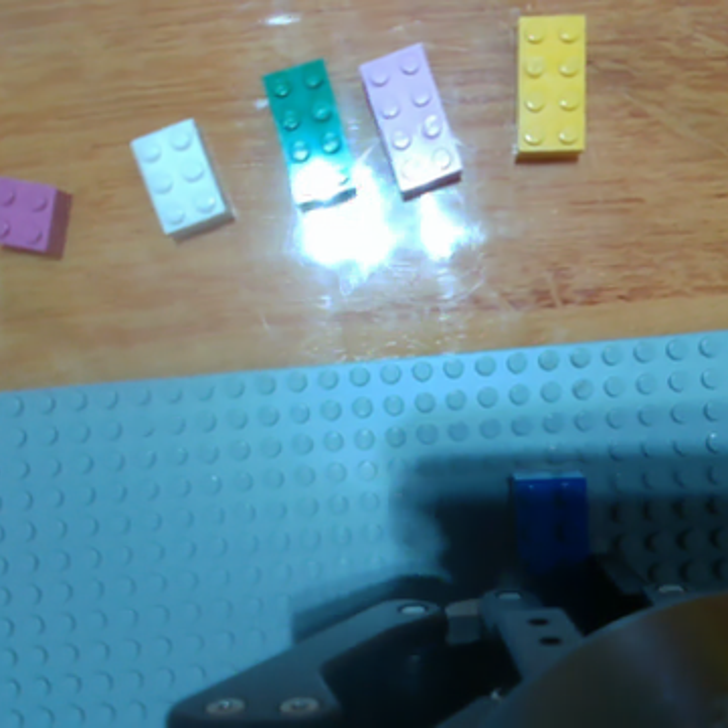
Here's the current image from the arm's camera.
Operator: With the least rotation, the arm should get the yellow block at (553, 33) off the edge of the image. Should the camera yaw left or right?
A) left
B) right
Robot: A
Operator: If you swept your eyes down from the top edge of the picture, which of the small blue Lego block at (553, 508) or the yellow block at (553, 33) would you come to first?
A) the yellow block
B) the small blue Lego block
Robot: A
